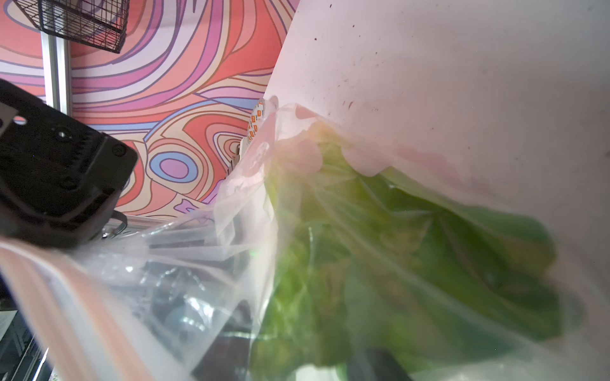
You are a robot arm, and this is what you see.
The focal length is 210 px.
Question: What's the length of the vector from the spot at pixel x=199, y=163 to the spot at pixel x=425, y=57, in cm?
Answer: ~57.5 centimeters

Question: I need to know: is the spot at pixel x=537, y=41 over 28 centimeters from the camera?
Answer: no

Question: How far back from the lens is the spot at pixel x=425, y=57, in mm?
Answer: ~168 millimeters

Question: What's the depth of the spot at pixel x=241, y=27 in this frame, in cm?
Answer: ~46.3 centimeters

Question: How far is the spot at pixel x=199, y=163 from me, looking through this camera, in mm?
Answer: ~604 millimeters

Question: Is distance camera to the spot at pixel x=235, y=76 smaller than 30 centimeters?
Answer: no

